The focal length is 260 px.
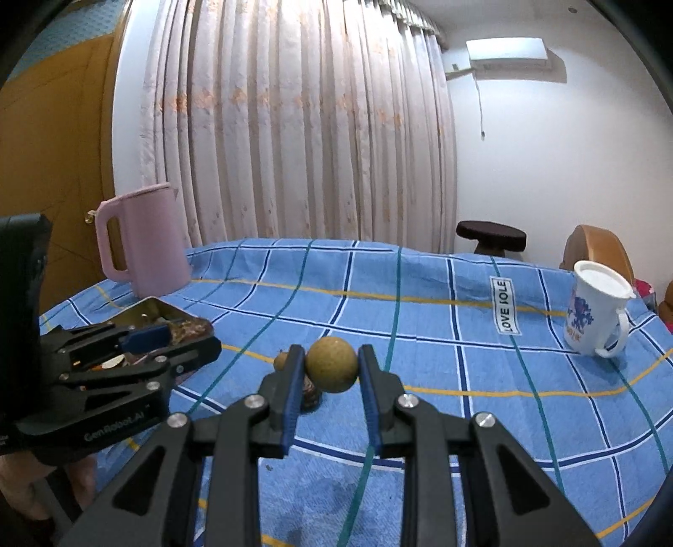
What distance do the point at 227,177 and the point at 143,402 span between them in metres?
1.170

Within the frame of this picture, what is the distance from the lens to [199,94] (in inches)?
30.60

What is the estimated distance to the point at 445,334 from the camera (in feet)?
0.912

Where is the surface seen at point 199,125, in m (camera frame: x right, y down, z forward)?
(-0.556, -0.698, 0.843)

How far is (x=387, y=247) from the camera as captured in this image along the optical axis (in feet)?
1.306

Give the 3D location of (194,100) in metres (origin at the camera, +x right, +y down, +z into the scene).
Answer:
(-0.581, -0.814, 0.782)

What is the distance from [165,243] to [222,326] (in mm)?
241

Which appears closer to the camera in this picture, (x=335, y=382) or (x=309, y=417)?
(x=335, y=382)

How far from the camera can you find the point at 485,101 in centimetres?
159.7

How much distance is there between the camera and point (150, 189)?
1.193ft

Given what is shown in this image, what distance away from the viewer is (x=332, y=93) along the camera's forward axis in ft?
3.760

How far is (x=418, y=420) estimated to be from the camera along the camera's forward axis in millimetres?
66

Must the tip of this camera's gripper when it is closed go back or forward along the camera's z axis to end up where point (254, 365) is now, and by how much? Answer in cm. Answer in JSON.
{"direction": "forward", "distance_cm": 12.2}

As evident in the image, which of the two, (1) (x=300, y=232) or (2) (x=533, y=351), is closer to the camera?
(2) (x=533, y=351)

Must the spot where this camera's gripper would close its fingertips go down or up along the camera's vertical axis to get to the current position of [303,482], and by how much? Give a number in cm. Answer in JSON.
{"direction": "down", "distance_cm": 9.3}

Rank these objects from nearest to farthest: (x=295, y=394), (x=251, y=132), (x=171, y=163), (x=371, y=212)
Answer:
(x=295, y=394)
(x=171, y=163)
(x=251, y=132)
(x=371, y=212)

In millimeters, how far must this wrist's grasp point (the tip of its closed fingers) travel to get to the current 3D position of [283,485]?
100

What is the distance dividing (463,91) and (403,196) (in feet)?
4.756

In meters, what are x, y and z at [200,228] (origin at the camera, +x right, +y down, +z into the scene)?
(-0.567, -0.263, 1.023)

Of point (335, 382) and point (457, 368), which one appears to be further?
point (457, 368)

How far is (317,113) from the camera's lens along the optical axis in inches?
45.70

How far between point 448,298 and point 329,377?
0.911 feet

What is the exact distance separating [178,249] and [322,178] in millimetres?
1063

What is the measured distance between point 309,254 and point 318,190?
1.030 metres

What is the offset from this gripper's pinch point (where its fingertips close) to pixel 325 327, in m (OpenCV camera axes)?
(-0.004, 0.011, 0.182)

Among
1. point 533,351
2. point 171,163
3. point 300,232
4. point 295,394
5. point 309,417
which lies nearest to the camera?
point 295,394

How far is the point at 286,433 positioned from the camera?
0.224 feet
